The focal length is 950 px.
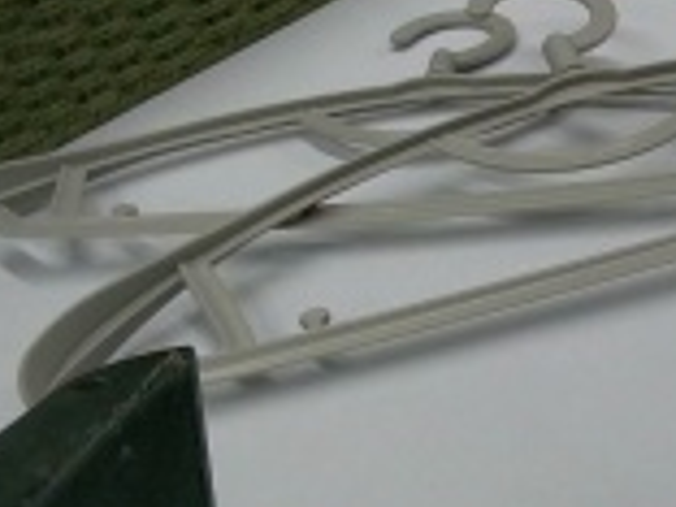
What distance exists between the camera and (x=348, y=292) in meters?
0.34

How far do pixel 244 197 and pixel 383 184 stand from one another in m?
0.06

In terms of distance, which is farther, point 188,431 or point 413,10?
point 413,10

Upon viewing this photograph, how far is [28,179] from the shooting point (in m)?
0.44

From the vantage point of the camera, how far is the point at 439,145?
1.221 ft

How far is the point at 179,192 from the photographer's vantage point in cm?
42.4

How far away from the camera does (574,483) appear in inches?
9.73

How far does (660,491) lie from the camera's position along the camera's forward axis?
0.24 metres

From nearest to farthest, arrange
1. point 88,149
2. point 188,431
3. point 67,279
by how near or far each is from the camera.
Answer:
point 188,431 < point 67,279 < point 88,149

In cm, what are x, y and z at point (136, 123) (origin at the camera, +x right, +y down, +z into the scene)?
(-9.2, -6.1, 48.7)

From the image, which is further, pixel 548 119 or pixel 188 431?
pixel 548 119

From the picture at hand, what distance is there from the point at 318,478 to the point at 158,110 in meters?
0.27

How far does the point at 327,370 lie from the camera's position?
0.31 meters

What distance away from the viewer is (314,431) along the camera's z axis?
29.2cm

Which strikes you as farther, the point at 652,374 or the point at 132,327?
the point at 132,327

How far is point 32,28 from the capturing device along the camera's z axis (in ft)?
1.51

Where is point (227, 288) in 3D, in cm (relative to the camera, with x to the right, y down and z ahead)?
(-3.6, 1.2, 33.7)

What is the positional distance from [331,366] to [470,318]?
4.8 cm

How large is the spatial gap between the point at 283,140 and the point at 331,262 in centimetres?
9.9

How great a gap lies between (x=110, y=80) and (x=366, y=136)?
5.70 inches

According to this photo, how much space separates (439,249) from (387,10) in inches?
8.71

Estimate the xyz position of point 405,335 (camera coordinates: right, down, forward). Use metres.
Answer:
(0.022, 0.027, 0.307)

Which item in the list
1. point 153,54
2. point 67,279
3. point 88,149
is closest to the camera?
point 67,279
